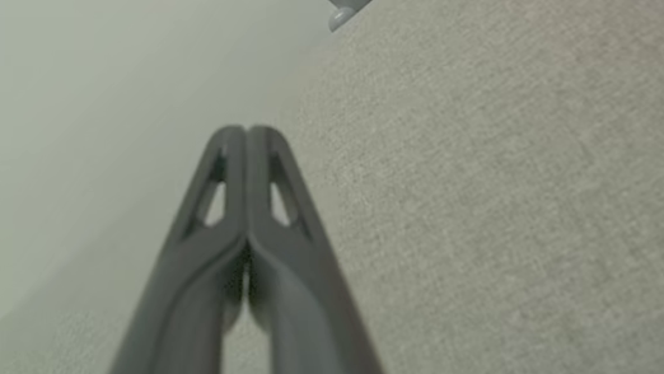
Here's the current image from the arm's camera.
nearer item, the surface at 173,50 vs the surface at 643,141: The surface at 643,141
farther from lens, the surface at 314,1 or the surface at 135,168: The surface at 135,168
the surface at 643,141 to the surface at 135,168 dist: 76 centimeters
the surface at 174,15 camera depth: 70 centimeters
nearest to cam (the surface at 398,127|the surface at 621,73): The surface at 621,73
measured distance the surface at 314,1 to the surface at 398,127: 45 centimeters
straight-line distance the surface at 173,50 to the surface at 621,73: 60 centimeters
